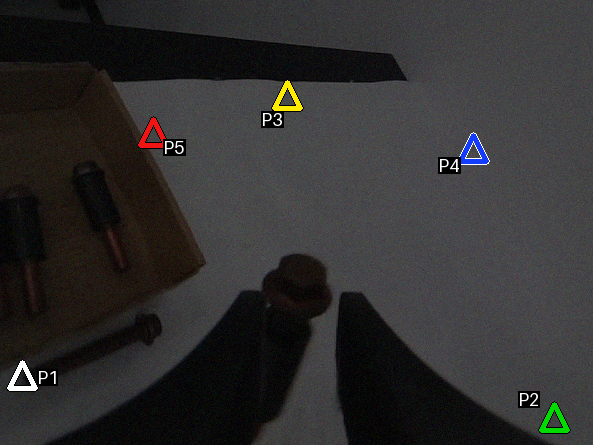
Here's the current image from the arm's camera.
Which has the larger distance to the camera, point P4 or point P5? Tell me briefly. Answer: Point P4 is further away.
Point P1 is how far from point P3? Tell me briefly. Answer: I get 0.354 metres.
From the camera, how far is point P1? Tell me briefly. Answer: About 0.240 metres from the camera.
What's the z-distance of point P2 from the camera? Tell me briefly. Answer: It's roughly 0.518 metres from the lens.
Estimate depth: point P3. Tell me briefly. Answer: Around 0.496 metres.
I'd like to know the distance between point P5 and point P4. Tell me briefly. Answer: Roughly 0.481 metres in a straight line.
